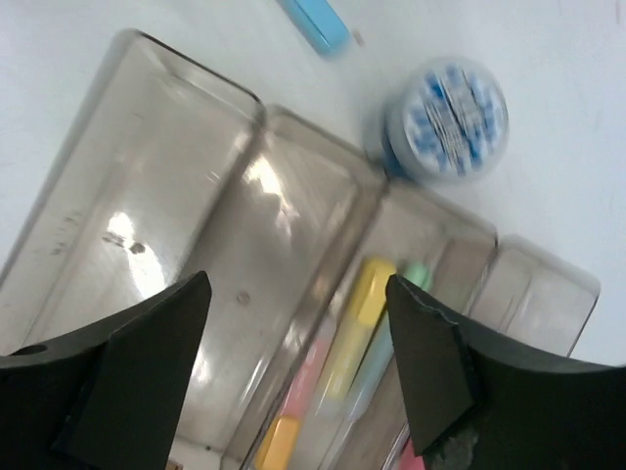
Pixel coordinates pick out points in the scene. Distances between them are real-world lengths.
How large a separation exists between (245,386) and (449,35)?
30.5cm

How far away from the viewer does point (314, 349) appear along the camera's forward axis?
28.6 cm

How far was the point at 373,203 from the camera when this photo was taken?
288 mm

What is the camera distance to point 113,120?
0.833 feet

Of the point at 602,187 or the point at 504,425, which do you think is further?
the point at 602,187

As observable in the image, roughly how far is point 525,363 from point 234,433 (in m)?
0.264

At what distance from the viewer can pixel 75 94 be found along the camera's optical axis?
24.9 centimetres

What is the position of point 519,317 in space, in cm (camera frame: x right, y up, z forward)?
(17.3, -6.4, 31.8)

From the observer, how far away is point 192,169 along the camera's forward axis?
0.867 ft

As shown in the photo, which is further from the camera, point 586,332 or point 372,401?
point 586,332

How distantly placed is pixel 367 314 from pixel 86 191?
0.210m

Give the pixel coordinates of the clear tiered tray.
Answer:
(245, 215)

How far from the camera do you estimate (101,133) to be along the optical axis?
0.253 m

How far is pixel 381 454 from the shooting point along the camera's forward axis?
0.952 feet

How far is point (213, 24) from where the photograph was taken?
10.27 inches

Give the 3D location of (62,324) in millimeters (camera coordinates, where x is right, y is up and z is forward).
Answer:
(-170, -56, 256)

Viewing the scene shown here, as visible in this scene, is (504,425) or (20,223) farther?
(20,223)

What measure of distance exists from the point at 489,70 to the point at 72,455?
34.0 cm
